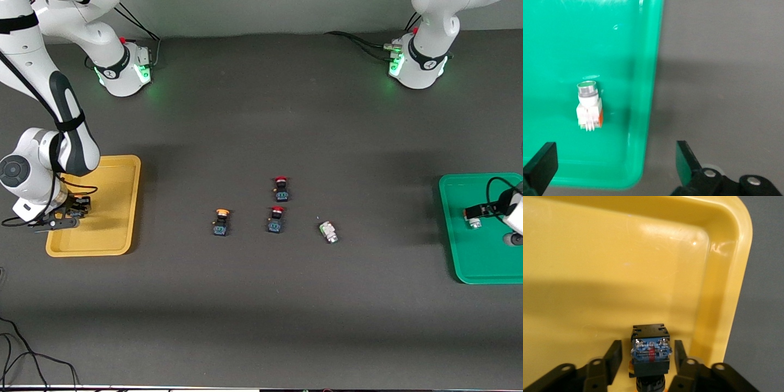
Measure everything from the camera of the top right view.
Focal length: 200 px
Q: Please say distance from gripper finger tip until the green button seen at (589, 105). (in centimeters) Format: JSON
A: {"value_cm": 12.5}
